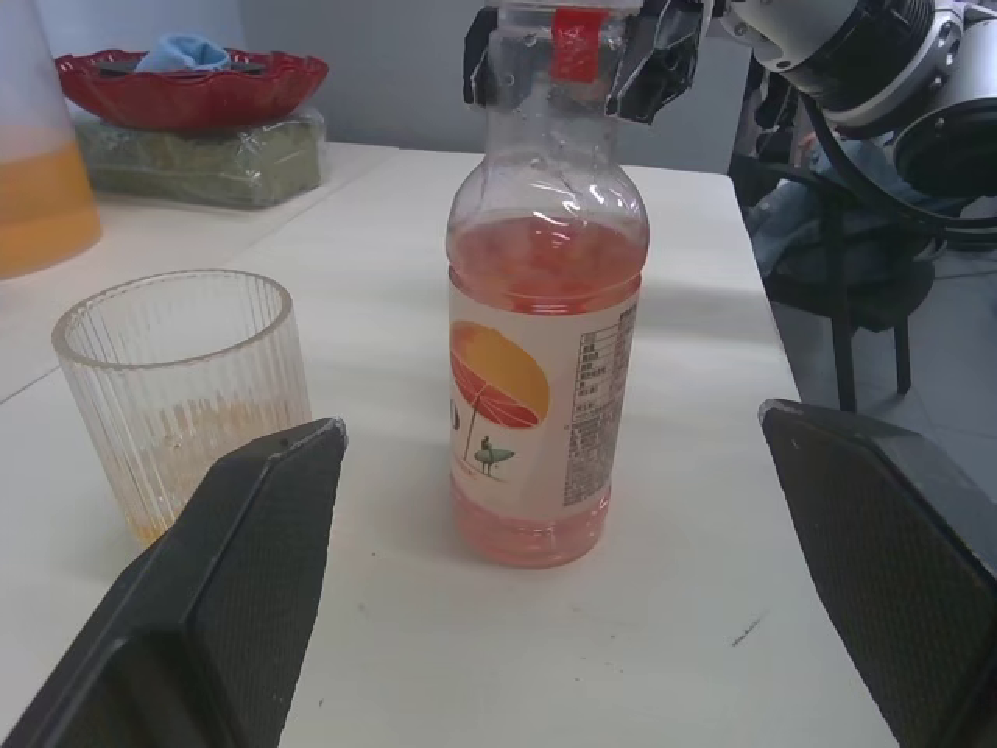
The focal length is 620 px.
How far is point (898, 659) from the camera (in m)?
0.068
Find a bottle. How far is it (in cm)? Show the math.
Location: (549, 218)
Edges: (450, 284), (639, 284)
Span in the image = 639 - 450 = 189 px
True span ≈ 5.6 cm
Depth = focal length × true span / span in the image = 620 × 5.6 / 189 = 18.4 cm
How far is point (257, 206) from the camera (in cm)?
55.6
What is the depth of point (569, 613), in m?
0.207
